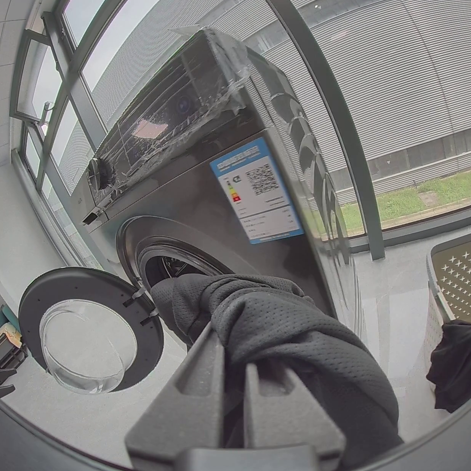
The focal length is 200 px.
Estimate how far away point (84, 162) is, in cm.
164.5
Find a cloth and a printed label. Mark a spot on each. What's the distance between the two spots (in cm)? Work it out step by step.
Cloth: at (260, 318), depth: about 7.1 cm
Printed label: at (247, 174), depth: about 19.7 cm
Difference in the image plane: about 8.2 cm
Depth difference = 19.7 - 7.1 = 12.6 cm
Distance = sqrt(difference in the image plane^2 + depth difference^2) = sqrt(8.2^2 + 12.6^2) = 15.0 cm
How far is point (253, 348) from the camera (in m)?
0.064
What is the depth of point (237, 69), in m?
0.162
